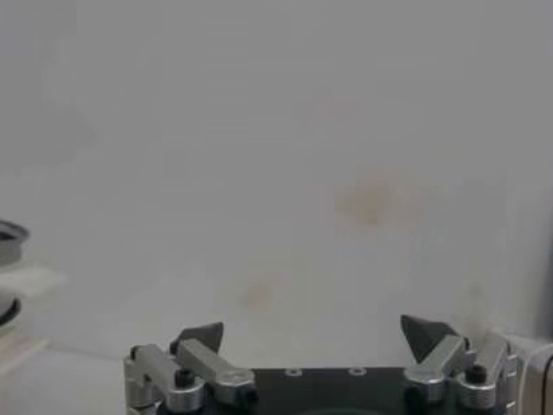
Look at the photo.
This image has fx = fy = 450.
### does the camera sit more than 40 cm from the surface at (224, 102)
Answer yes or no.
yes

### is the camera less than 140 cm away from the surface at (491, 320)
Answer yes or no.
yes

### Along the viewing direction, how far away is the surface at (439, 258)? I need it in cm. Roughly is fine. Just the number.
70

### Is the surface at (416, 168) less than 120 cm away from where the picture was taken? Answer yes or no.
yes

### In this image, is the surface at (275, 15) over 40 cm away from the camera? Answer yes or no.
yes

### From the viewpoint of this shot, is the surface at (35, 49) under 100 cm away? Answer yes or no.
yes

